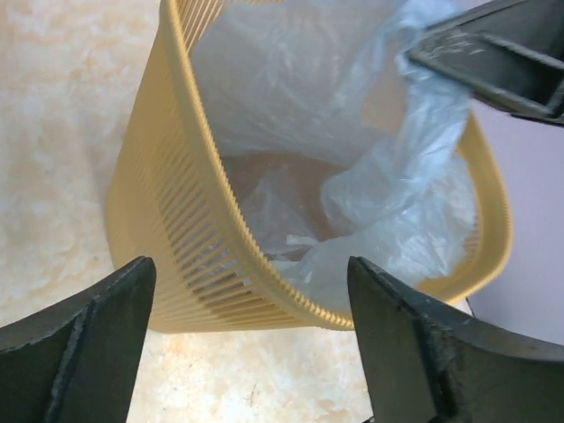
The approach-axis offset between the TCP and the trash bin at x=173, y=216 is eight centimetres.
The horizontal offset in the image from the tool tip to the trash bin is five centimetres left.
